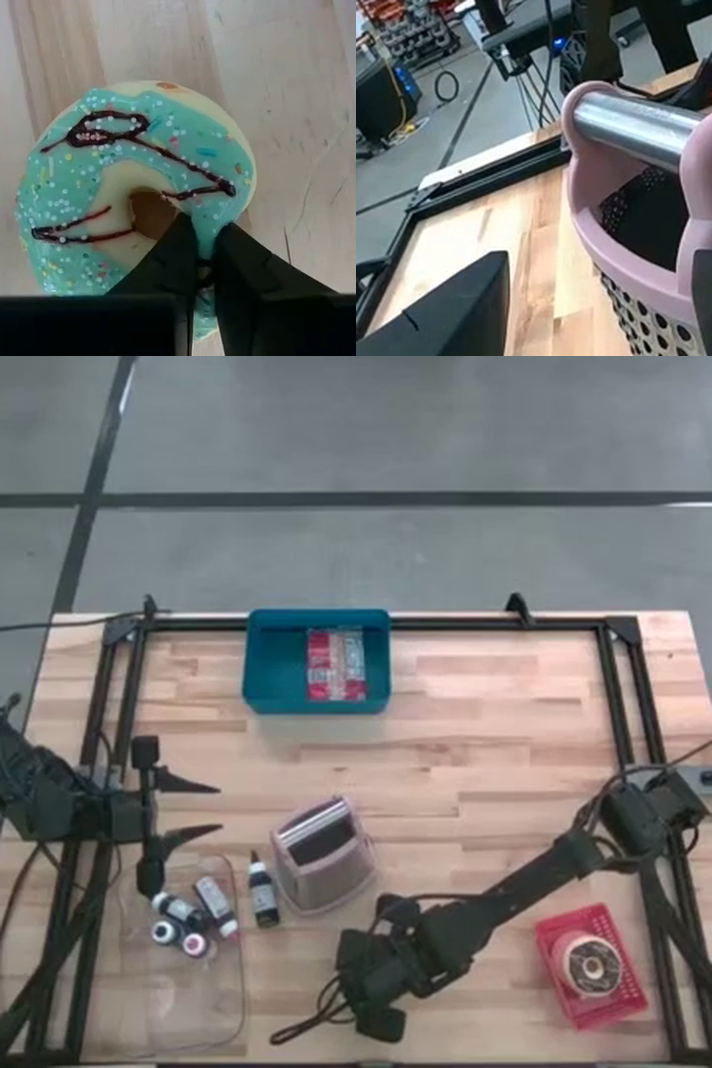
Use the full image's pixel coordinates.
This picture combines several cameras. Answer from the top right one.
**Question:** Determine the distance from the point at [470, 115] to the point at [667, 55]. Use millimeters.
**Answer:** 3316 millimeters

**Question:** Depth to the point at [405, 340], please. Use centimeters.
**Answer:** 6.6 centimeters

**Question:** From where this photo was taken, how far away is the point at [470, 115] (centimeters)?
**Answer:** 427.9 centimeters

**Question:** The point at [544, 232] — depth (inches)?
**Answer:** 25.9 inches

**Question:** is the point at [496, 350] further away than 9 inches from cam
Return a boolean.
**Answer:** false

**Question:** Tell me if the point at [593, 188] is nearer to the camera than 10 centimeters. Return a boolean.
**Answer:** false

